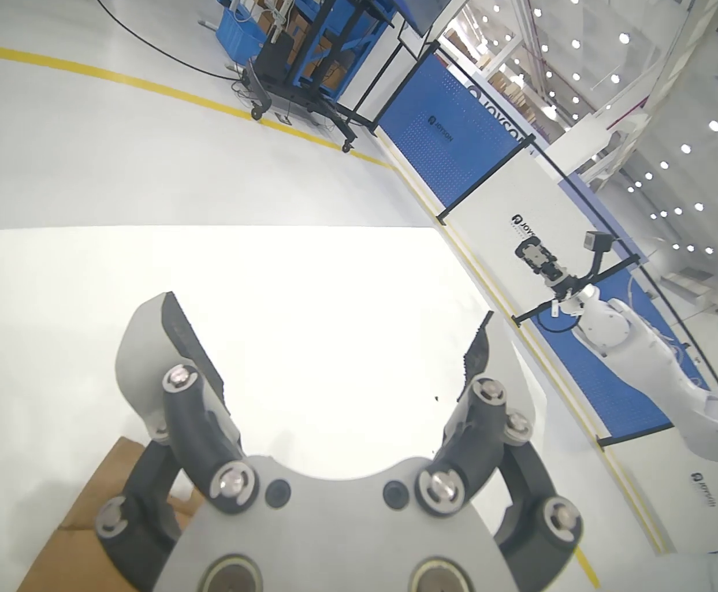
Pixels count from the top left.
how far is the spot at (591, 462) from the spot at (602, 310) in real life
I get 2.8 meters.
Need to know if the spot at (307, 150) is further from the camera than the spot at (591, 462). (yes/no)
No.
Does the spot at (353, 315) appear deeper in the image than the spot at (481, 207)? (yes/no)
No.
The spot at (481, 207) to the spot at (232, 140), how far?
It comes to 2.6 meters.
